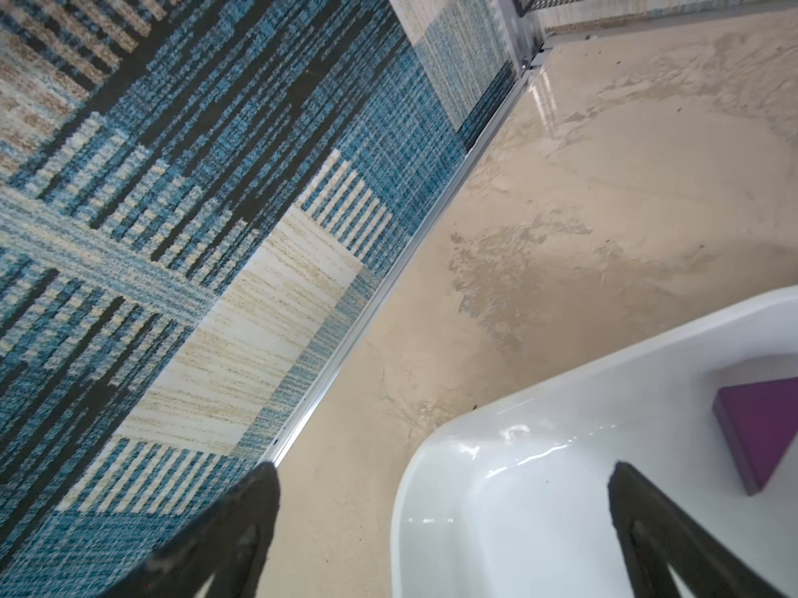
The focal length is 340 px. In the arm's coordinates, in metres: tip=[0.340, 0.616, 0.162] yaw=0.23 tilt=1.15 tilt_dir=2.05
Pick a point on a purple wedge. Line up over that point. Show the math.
Purple wedge: at (770, 430)
Going straight down, the gripper lands at: (562, 522)
Gap right in the image ≈ 0.103 m
Gap up in the image ≈ 0.027 m
Image right, in the arm's axes = (cos(yaw), sin(yaw)) = (cos(0.23), sin(0.23)) = (0.974, 0.228)
Image up, in the arm's axes = (-sin(yaw), cos(yaw)) = (-0.228, 0.974)
Move = gap right * image right + gap up * image up = 0.103 * (0.974, 0.228) + 0.027 * (-0.228, 0.974) = (0.094, 0.050) m
Target = tip + move = (0.340, 0.616) + (0.094, 0.050) = (0.434, 0.666) m
Length of the move = sqrt(0.094^2 + 0.050^2) = 0.106 m
Already lined up (within 0.02 m)? 0.106 >= 0.02, so no
